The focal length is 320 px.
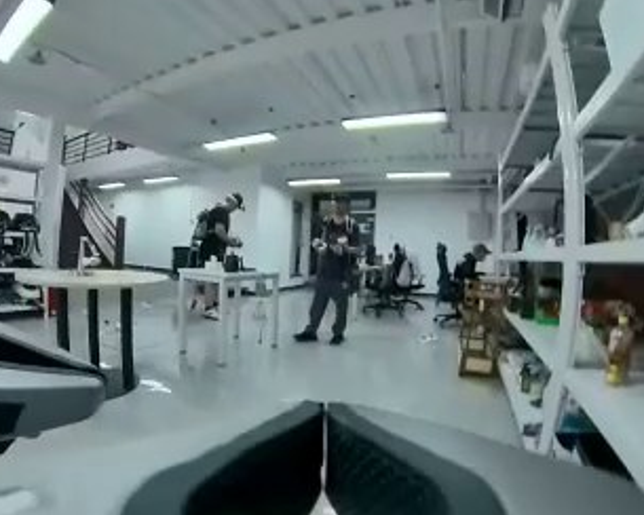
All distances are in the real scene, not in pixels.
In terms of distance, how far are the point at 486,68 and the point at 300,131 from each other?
9.147ft

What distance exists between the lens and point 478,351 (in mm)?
2708

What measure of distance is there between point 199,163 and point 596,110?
17.138 feet

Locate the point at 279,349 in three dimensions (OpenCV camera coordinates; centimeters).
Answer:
(-41.7, 91.1, 307.7)

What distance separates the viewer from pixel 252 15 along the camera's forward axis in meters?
2.21

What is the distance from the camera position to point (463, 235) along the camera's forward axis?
492.6 centimetres

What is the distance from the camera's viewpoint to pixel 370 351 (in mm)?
3122

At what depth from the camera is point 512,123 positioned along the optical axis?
350.8 centimetres

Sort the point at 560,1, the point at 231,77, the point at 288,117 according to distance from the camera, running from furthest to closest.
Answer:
the point at 288,117, the point at 231,77, the point at 560,1

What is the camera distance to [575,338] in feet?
2.97

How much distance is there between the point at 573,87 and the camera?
0.89 metres

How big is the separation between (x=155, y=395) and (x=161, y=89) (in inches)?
123.59

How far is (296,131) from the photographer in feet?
15.30

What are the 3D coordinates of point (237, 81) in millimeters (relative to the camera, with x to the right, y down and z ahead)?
(-963, -1999, 3263)

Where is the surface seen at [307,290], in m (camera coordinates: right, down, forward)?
(-0.261, 0.581, 5.591)

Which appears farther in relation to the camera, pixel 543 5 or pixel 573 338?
pixel 543 5

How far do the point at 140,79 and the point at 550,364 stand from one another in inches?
174.13

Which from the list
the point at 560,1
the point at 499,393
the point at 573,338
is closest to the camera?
the point at 573,338

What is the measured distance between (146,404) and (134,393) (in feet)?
0.57

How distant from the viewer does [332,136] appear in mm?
4651

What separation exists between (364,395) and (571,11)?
2.31m

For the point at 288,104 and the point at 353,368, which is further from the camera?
the point at 288,104

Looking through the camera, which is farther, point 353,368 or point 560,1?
point 353,368
